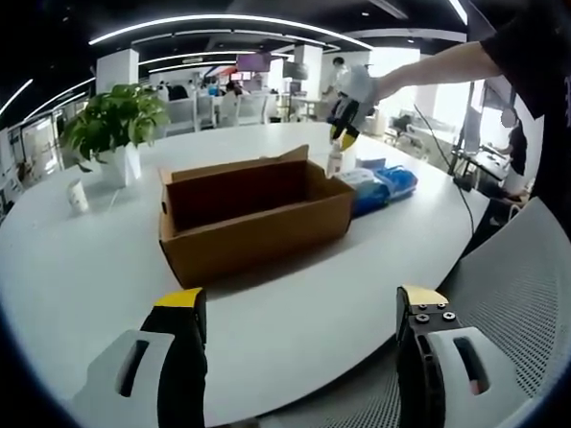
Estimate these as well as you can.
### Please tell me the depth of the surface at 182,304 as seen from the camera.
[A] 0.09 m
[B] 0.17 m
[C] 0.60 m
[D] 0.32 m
A

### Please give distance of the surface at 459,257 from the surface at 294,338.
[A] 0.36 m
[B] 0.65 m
A

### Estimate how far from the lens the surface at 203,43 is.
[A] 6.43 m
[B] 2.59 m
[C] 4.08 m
C

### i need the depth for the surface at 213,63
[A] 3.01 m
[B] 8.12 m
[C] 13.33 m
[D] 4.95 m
D

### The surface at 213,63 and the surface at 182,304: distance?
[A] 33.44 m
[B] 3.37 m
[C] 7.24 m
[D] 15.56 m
C

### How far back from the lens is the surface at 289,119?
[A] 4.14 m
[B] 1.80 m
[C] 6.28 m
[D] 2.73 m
A

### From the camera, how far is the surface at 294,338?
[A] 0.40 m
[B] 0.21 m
B

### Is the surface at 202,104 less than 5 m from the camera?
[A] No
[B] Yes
B

